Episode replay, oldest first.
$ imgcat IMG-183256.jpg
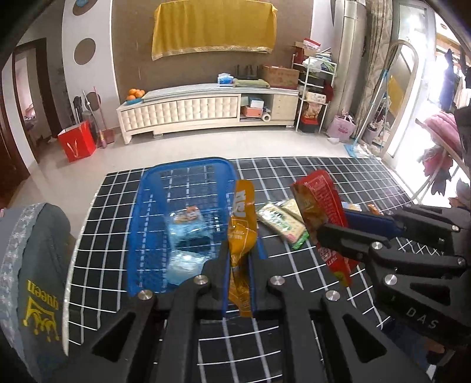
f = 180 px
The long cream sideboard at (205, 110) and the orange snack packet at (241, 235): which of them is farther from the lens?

long cream sideboard

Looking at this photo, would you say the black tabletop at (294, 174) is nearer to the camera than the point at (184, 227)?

no

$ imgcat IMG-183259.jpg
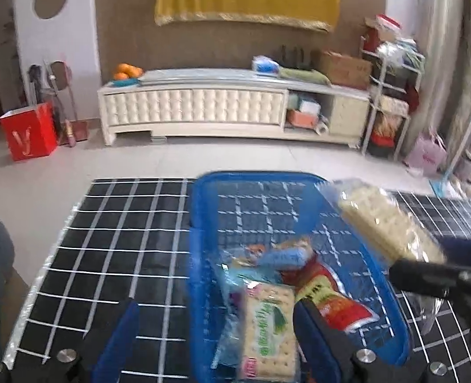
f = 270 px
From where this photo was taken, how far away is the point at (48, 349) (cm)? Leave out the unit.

23.1

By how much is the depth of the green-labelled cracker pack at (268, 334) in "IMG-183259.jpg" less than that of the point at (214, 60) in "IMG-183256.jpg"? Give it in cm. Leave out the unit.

115.9

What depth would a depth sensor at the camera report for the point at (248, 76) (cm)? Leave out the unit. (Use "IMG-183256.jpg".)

150.5

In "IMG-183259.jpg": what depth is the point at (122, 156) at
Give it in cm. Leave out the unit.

150.4

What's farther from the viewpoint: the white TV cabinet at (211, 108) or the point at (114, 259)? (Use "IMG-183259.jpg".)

white TV cabinet at (211, 108)

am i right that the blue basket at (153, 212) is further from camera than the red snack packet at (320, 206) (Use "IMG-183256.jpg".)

yes

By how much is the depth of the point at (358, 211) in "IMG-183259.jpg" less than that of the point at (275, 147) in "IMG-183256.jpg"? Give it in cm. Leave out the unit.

132.4

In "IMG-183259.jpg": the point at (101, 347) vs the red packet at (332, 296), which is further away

red packet at (332, 296)

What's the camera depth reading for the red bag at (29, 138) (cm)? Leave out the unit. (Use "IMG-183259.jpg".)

140.8

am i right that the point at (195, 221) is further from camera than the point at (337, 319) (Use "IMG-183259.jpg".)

yes

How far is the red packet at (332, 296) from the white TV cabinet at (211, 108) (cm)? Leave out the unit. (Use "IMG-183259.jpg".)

147.8

